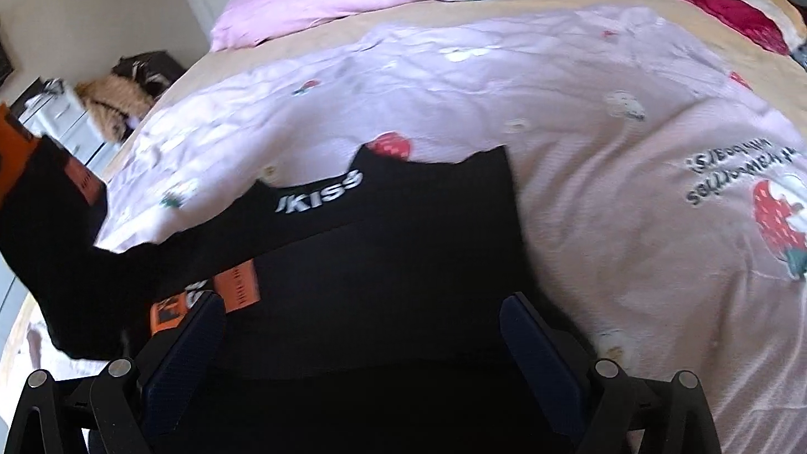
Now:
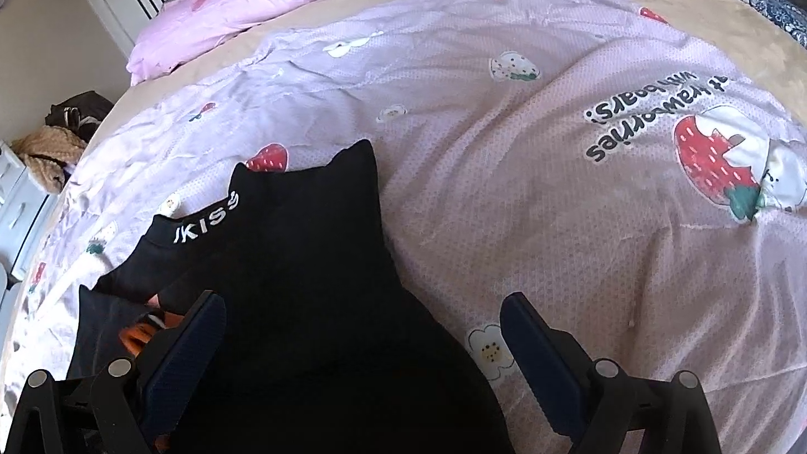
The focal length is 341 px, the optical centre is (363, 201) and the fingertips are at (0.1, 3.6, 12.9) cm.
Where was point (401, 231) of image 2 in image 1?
[536, 236]
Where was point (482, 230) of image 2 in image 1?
[605, 248]
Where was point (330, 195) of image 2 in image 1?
[462, 192]
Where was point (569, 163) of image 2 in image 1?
[673, 202]
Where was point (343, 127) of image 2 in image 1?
[470, 129]
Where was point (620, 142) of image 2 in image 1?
[711, 192]
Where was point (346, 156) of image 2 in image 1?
[482, 158]
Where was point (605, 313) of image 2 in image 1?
[697, 333]
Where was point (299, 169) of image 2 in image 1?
[425, 161]
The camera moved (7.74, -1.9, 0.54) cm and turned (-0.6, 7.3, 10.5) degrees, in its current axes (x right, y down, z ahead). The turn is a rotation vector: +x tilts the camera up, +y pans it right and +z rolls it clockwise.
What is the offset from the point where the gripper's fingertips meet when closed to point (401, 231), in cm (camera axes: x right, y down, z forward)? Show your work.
Same point in image 1: (536, 236)
Lens distortion: too large to triangulate
Estimated depth: about 25.3 cm
Right of the camera = (x - centre x) * depth / focal length = (401 - 363) * 25.3 / 341 = 2.8 cm
Down from the camera = (y - centre y) * depth / focal length = (231 - 201) * 25.3 / 341 = 2.2 cm
Offset = (right, down, depth) - fingertips = (2.8, 2.2, 25.3) - (0.1, 3.6, 12.9) = (2.7, -1.4, 12.4) cm
Would the fingertips close on that exact spot? no
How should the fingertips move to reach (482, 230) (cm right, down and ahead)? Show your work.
Same point in image 1: (605, 248)
Lens distortion: too large to triangulate
Estimated depth: about 22.9 cm
Right of the camera: about 8.4 cm
Down from the camera: about 2.1 cm
Offset = (right, down, depth) - fingertips = (8.4, 2.1, 22.9) - (0.1, 3.6, 12.9) = (8.3, -1.5, 10.0) cm
Would the fingertips close on that exact spot? no
